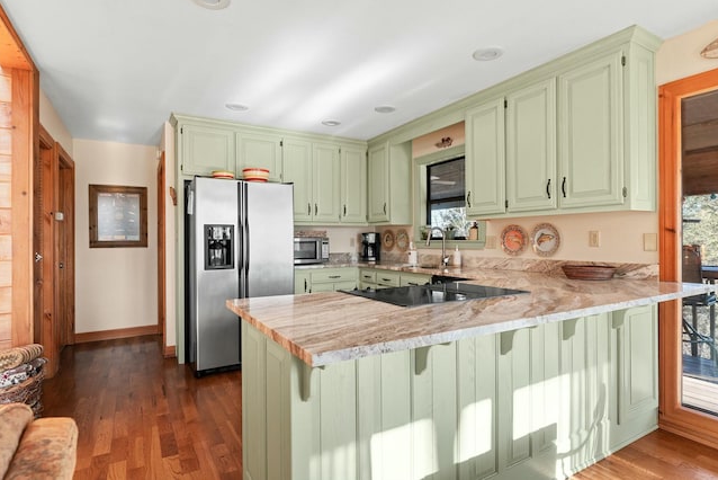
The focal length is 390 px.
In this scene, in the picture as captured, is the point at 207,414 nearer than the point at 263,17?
No

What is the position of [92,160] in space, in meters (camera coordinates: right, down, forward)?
(-3.21, -0.96, 4.76)

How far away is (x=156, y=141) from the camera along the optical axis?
15.7ft

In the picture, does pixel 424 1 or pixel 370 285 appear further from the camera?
pixel 370 285

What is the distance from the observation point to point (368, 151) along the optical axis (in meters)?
4.84

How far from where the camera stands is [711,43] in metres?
2.24

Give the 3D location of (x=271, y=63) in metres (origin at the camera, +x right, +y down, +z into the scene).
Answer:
(-0.60, -1.20, 2.69)

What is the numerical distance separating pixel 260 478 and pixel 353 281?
2947 millimetres

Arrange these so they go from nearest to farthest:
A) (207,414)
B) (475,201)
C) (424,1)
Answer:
(424,1) → (207,414) → (475,201)

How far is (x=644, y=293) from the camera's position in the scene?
192cm

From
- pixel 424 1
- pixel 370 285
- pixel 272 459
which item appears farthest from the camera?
pixel 370 285

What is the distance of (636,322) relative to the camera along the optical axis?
2292mm

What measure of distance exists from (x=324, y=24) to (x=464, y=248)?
7.95ft

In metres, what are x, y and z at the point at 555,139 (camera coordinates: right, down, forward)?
(1.33, -0.68, 2.67)

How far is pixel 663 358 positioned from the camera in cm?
245

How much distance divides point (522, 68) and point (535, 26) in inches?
21.8

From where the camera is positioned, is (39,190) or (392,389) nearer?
(392,389)

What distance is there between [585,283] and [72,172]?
520cm

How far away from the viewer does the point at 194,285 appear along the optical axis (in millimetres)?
3526

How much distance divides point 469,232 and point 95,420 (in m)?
3.32

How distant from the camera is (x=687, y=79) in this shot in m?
2.34

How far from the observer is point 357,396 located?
54.7 inches

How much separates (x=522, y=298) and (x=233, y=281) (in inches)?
103
